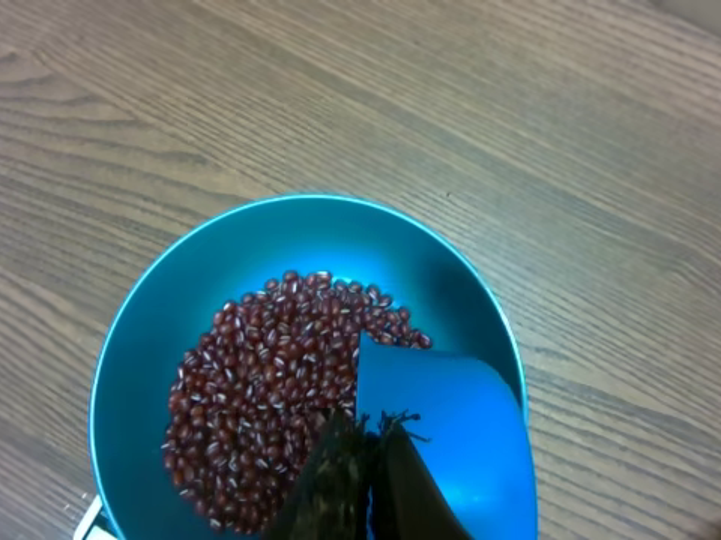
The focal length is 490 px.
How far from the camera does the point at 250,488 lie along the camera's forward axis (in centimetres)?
22.1

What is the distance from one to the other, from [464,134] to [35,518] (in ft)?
1.106

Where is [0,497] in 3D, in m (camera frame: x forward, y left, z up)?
(0.275, 0.199, -0.126)

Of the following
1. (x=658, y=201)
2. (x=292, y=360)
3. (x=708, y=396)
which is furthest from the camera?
(x=658, y=201)

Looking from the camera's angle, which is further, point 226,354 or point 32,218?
point 32,218

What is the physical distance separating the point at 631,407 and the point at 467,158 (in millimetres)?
182

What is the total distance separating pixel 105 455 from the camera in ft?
0.612

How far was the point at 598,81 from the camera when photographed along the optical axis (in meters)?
0.322

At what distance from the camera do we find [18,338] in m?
0.290

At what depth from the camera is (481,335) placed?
0.681 ft

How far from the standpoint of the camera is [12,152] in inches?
12.20

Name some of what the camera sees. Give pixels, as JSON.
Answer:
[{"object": "small blue scoop", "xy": [443, 428]}]

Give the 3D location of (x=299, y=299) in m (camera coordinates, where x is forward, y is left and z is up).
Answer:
(0.245, 0.030, -0.015)

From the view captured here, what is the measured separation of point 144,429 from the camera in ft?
0.684

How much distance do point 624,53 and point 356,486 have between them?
36.4cm

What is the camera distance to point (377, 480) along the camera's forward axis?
76mm

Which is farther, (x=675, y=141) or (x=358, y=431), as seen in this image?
(x=675, y=141)

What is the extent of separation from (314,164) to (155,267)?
0.143 meters
